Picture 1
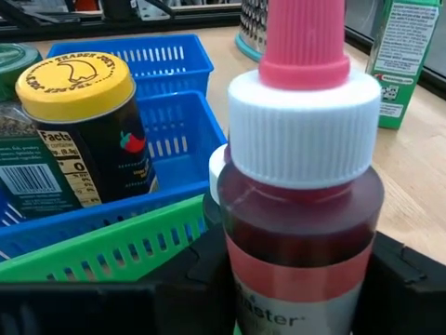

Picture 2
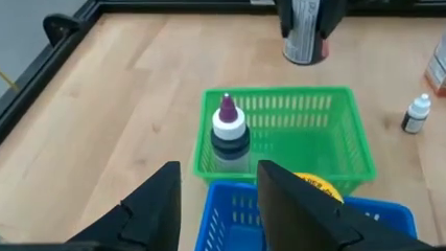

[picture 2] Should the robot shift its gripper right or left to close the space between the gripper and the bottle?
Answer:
right
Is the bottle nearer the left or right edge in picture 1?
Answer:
right
